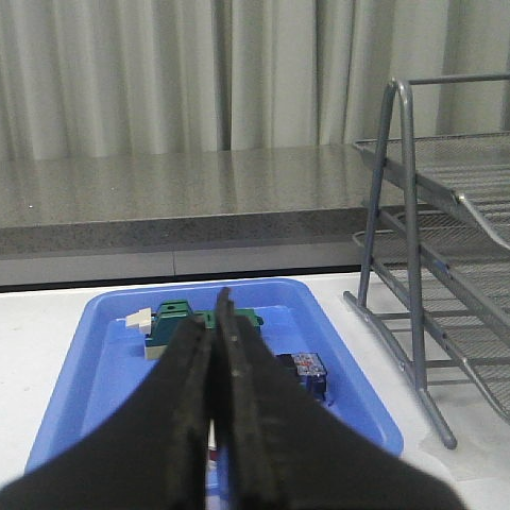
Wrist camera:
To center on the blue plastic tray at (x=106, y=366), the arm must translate left.
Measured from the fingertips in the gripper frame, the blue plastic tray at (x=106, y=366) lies 10.1 cm left, 23.7 cm down and 35.1 cm forward.
